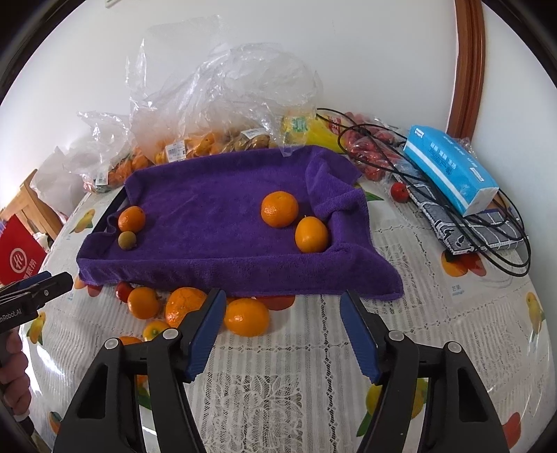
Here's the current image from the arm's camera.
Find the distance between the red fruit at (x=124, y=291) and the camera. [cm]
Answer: Around 17.4 cm.
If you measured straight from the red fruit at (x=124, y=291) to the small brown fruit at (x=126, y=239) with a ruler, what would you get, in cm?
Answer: Roughly 7.8 cm.
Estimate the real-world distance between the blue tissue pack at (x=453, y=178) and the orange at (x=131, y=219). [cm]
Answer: Close to 43.4 cm.
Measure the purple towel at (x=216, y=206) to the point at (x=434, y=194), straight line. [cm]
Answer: My estimate is 30.7 cm.
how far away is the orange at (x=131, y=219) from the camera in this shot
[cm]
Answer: 23.2 cm, roughly.
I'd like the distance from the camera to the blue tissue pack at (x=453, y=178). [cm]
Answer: That's 21.6 cm.
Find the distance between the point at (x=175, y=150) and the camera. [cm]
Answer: The point at (x=175, y=150) sits about 36.0 cm away.
